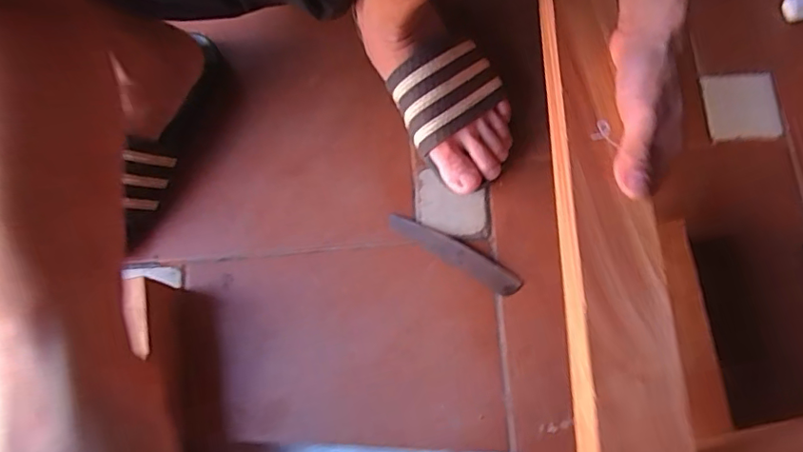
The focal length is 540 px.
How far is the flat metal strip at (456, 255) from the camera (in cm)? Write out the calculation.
Edge pixels: (392, 213), (517, 291)
Actual size ≈ 14.3 cm
Size in pixels = √((517 − 392)² + (291 − 213)²) = 147 px
Distance from the camera = focal length × actual size / size in pixels = 540 × 14.3 / 147 = 52.5 cm
